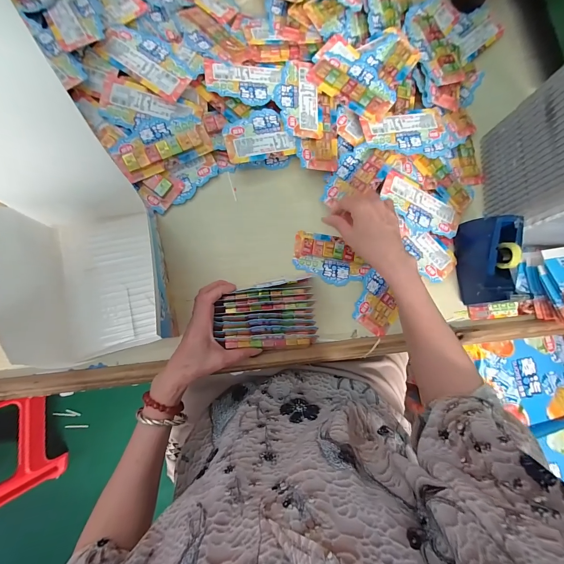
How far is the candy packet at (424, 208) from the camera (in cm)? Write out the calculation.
Edges: (382, 183), (457, 229)
Physical size: about 14.5 cm
Apparent size = sqrt((457 - 382)^2 + (229 - 183)^2) = 88 px
Focal length: about 290 px
Depth = focal length * physical size / apparent size = 290 * 14.5 / 88 = 47.8 cm
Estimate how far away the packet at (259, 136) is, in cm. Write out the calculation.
Edges: (226, 149), (295, 138)
Physical size: about 11.1 cm
Apparent size = sqrt((295 - 226)^2 + (149 - 138)^2) = 70 px
Depth = focal length * physical size / apparent size = 290 * 11.1 / 70 = 46.0 cm
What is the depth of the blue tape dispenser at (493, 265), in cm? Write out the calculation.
Edges: (488, 216), (488, 303)
Physical size: about 13.5 cm
Apparent size = 303 - 216 = 87 px
Depth = focal length * physical size / apparent size = 290 * 13.5 / 87 = 45.0 cm
